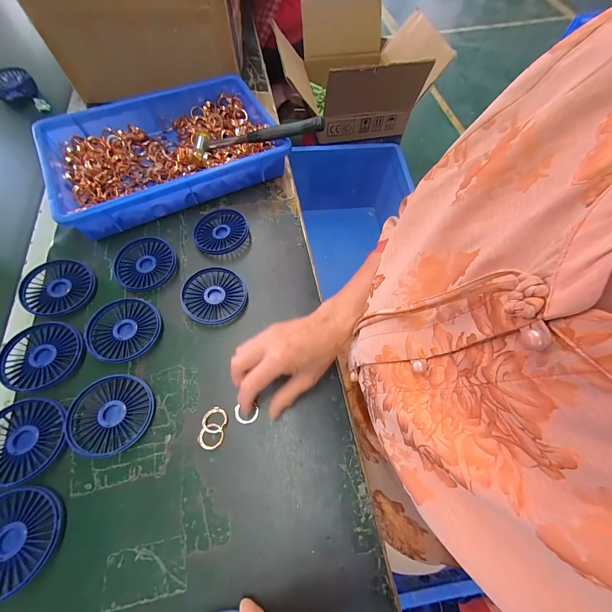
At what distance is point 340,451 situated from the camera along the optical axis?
31.4 centimetres

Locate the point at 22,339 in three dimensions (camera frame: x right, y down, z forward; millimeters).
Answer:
(-364, 44, 341)

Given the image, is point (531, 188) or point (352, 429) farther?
point (352, 429)

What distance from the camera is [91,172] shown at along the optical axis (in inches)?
17.55

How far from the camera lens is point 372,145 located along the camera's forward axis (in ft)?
2.478

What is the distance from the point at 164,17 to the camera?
0.463 meters

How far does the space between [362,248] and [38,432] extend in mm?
918

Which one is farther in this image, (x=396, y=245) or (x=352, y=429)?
(x=352, y=429)

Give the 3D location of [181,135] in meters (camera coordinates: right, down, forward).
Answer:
(-0.245, -0.338, 0.523)

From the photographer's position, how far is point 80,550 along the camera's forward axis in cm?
26.8

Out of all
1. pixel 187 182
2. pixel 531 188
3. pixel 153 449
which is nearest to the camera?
pixel 531 188

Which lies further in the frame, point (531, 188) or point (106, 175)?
point (106, 175)

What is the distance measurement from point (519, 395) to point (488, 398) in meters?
0.020

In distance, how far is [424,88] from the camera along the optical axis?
743 mm

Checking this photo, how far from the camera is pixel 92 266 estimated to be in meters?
0.401

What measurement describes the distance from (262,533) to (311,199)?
2.874ft

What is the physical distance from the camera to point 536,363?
0.142 metres

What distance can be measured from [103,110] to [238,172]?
27.9 centimetres

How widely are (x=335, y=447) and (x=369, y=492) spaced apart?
0.057 m

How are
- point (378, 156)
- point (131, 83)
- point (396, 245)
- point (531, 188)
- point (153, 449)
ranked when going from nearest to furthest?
point (531, 188) → point (396, 245) → point (153, 449) → point (131, 83) → point (378, 156)

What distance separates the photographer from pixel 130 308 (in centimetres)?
36.9

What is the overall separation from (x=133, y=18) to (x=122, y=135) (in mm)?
187

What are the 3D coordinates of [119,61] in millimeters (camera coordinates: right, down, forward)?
(-365, -480, 519)
